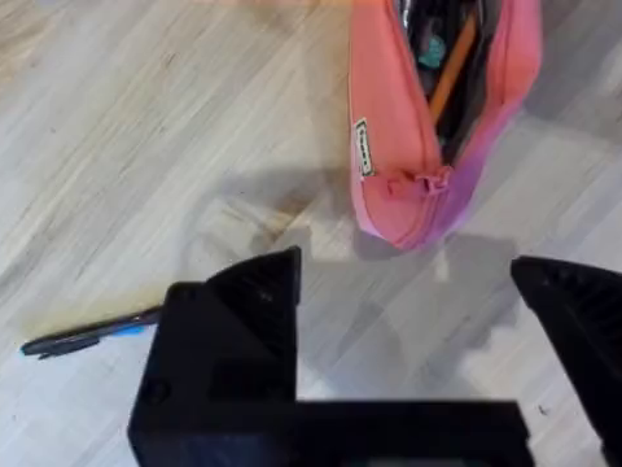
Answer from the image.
<question>Please tell me the depth of the spot at (105, 78) as seen from the camera. (Unit: centimeters) Answer in a sentence.</question>
<answer>The depth of the spot at (105, 78) is 34.8 centimeters.</answer>
<question>For this image, determine the depth of the spot at (436, 331). (Unit: centimeters) Answer in a sentence.</question>
<answer>In this image, the depth of the spot at (436, 331) is roughly 33.9 centimeters.</answer>
<question>I'd like to know the distance between the spot at (425, 335) and the spot at (436, 331). (Unit: centimeters) Answer in a sentence.</question>
<answer>From the spot at (425, 335) to the spot at (436, 331) it is 0.8 centimeters.</answer>
<question>What is the depth value of the spot at (425, 335) in centimeters? Answer in a sentence.</question>
<answer>The distance between the camera and the spot at (425, 335) comes out to 34.0 centimeters.</answer>
